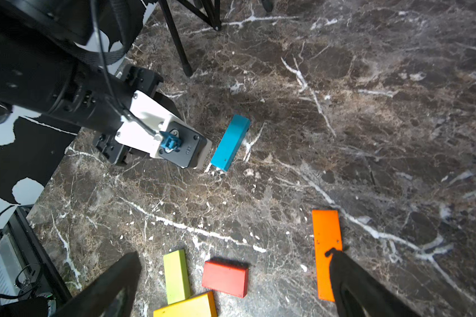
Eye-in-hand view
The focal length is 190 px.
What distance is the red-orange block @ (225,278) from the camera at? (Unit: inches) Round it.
10

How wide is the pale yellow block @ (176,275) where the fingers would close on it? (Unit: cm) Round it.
3

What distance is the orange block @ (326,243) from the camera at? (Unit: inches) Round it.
9

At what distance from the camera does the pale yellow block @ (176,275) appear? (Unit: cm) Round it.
27

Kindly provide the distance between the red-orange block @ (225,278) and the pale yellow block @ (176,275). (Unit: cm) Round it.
8

